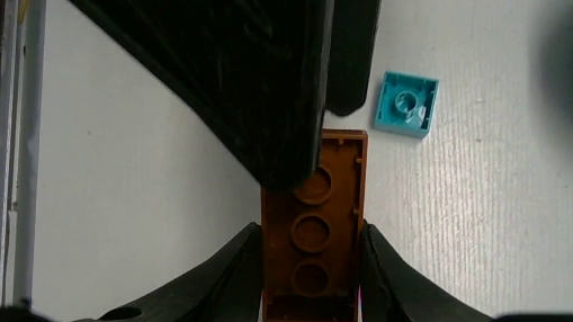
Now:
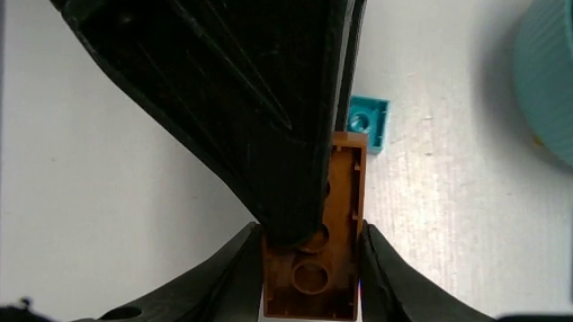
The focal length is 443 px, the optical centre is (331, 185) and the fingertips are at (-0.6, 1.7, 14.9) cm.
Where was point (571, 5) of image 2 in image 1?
out of view
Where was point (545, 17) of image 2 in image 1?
out of view
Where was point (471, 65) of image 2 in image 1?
[529, 44]
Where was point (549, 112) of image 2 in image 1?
out of view
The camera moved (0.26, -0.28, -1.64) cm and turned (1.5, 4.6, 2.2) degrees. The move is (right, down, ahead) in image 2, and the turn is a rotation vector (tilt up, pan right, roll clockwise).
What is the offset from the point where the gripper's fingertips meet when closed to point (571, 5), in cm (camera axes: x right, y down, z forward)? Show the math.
In image 1: out of view, so can't triangulate
Estimated depth ≈ 21.1 cm
Right of the camera ≈ 11.6 cm
Down from the camera ≈ -8.7 cm
From the fingertips = (right, down, depth) − fingertips = (11.6, -8.7, 21.1) − (-0.6, 1.7, 14.9) = (12.2, -10.4, 6.2) cm
Between the fingers? no
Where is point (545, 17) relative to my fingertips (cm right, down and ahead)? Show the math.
In image 1: out of view, so can't triangulate
Estimated depth ≈ 23.0 cm
Right of the camera ≈ 11.3 cm
Down from the camera ≈ -8.9 cm
From the fingertips = (right, down, depth) − fingertips = (11.3, -8.9, 23.0) − (-0.6, 1.7, 14.9) = (11.9, -10.6, 8.1) cm
Between the fingers? no
